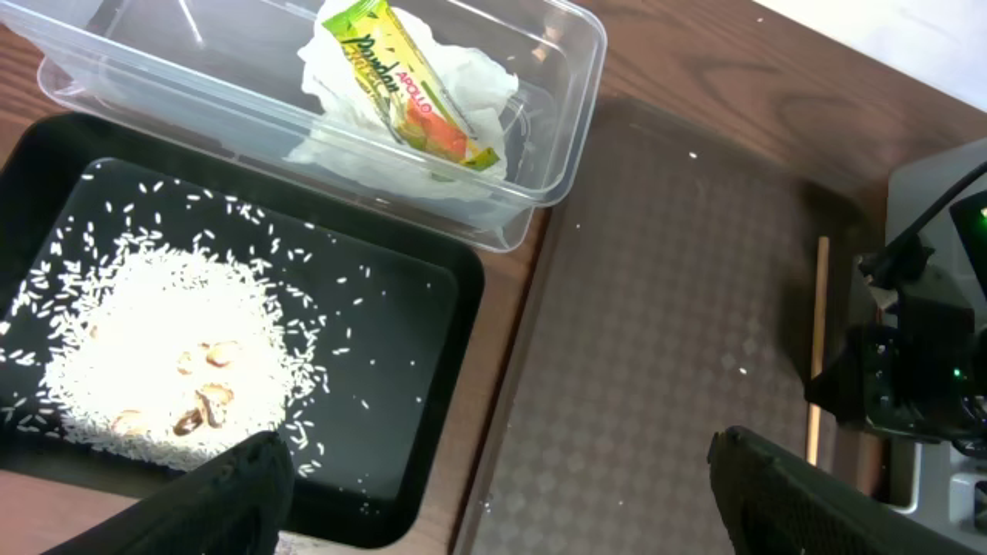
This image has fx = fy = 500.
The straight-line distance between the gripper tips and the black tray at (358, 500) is 257 millimeters.
